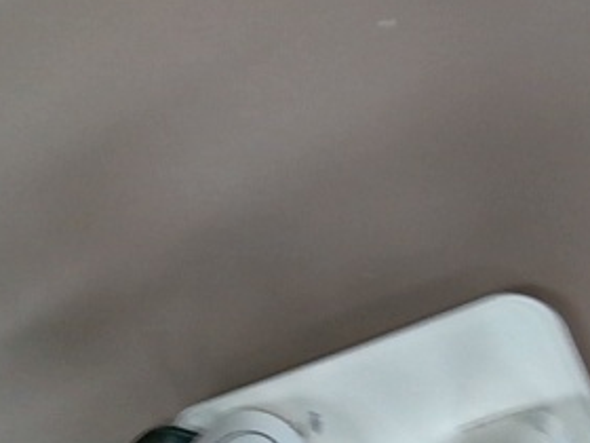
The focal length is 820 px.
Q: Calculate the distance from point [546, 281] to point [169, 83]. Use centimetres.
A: 27.7 cm
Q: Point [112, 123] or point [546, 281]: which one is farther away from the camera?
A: Point [112, 123]
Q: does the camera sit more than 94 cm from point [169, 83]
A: No
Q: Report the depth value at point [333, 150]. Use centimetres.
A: 52.6 cm
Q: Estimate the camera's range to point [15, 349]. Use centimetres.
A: 67.6 cm
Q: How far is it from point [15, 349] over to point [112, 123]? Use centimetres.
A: 21.3 cm
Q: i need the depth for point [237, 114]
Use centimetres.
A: 54.6 cm
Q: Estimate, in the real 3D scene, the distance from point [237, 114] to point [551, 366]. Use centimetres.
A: 25.9 cm
